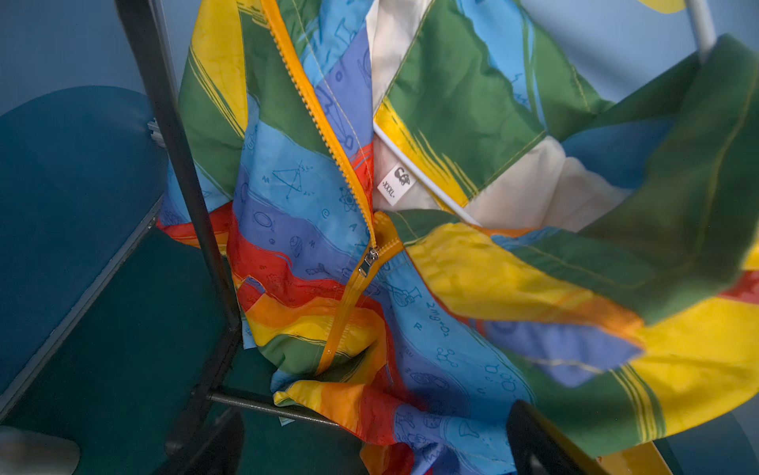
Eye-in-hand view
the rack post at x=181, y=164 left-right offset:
0.143 m left
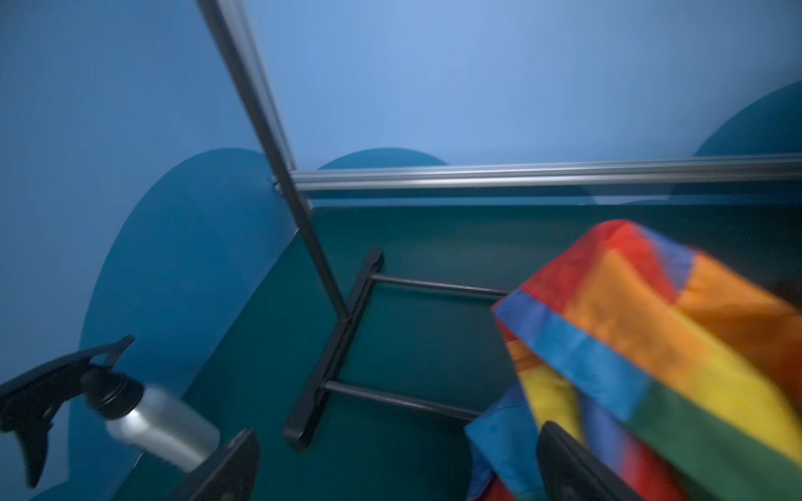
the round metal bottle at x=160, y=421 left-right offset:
0.218 m left
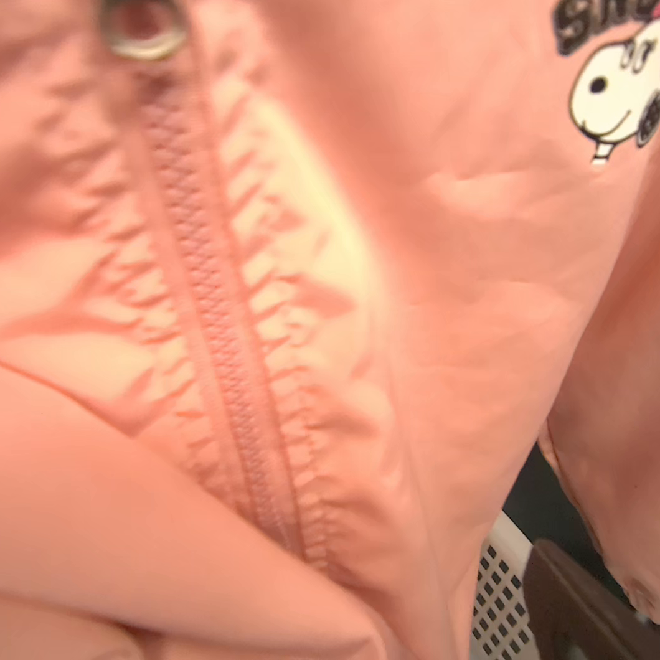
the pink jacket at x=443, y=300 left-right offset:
0.041 m right
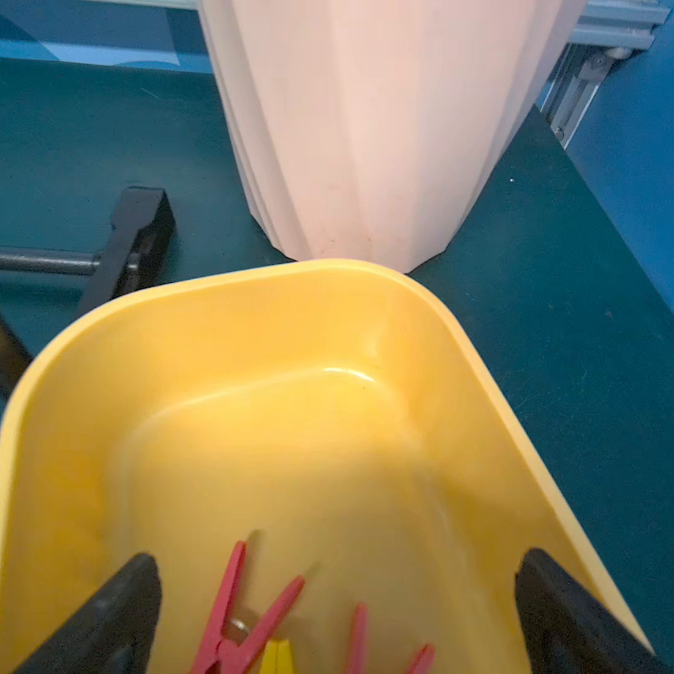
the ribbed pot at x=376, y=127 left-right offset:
0.019 m right
